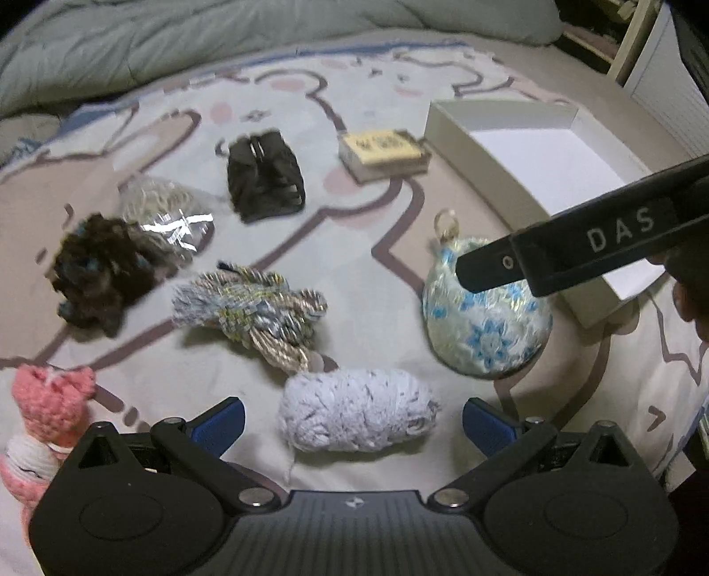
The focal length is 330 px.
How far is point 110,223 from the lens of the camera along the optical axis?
0.172 meters

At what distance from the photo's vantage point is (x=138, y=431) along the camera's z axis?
17.3cm

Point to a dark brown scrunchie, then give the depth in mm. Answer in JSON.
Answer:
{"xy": [97, 275], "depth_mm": 176}

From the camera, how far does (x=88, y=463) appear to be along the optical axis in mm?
63

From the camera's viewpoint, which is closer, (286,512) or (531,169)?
(286,512)

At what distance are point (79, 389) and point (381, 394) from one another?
20.6cm

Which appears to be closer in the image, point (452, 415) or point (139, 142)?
point (452, 415)

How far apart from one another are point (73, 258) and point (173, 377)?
4.33 inches

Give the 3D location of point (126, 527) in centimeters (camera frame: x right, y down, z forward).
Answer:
(-4.2, 3.8, 4.1)

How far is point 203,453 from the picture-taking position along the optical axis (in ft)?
0.249

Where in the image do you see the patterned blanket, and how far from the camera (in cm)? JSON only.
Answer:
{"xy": [367, 212], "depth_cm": 26.0}

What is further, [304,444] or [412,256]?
[412,256]

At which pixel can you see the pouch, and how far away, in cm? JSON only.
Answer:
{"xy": [485, 319], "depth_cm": 19.3}

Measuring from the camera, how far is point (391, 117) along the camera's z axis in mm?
342

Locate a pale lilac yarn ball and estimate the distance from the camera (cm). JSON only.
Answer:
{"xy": [356, 412], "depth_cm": 15.1}

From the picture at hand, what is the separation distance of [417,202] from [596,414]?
0.750 feet

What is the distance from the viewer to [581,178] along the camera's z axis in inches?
12.86

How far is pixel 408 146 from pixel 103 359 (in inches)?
12.52

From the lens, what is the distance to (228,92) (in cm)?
34.1

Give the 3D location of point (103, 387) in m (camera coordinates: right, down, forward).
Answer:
(-0.180, 0.046, 0.184)

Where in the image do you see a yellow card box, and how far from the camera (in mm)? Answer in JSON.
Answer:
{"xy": [383, 153], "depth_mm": 267}

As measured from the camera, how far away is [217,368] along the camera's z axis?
0.196 meters

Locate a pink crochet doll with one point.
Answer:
(48, 412)
